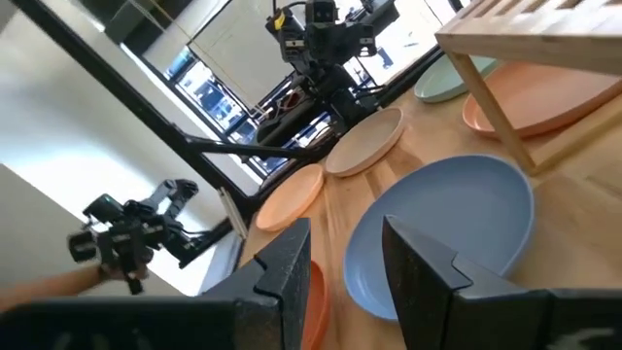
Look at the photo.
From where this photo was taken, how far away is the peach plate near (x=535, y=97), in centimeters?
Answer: 38.3 cm, roughly.
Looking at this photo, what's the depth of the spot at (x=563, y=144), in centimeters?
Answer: Somewhere near 29.9 cm.
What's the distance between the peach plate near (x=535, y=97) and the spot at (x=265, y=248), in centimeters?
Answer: ~43.0 cm
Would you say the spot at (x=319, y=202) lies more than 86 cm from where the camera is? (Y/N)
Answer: N.
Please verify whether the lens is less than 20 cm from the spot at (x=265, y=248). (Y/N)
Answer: Y.
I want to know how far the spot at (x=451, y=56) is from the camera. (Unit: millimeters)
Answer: Approximately 262 mm.
